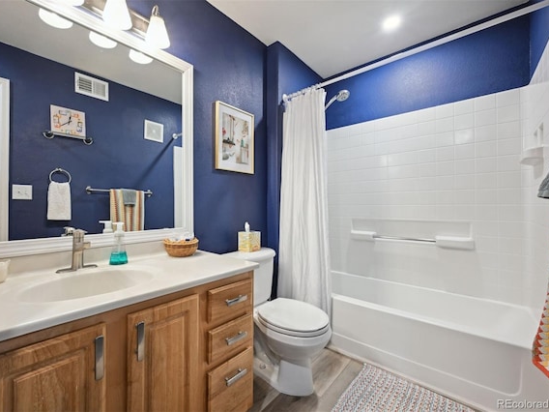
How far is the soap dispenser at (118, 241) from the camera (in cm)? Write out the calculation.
Edges: (118, 222), (118, 265)
Physical size: about 21.2 cm
Size in the image = 265 - 222 = 43 px
Focal length: about 250 px
Depth = focal length * physical size / size in the image = 250 * 21.2 / 43 = 123.3 cm
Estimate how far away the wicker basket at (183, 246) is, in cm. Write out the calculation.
Edges: (164, 248), (198, 247)
Physical size: about 19.0 cm
Size in the image = sqrt((198 - 164)^2 + (248 - 247)^2) = 34 px
Depth = focal length * physical size / size in the image = 250 * 19.0 / 34 = 139.7 cm
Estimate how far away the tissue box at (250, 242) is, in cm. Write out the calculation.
Edges: (237, 241), (261, 241)
Physical size: about 17.2 cm
Size in the image = 261 - 237 = 24 px
Depth = focal length * physical size / size in the image = 250 * 17.2 / 24 = 179.2 cm
